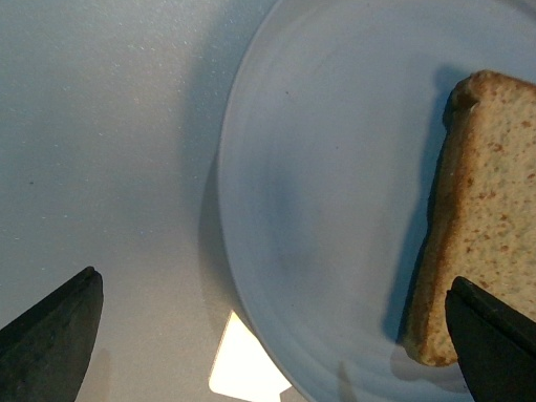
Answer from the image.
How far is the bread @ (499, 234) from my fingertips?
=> About 10.2 centimeters.
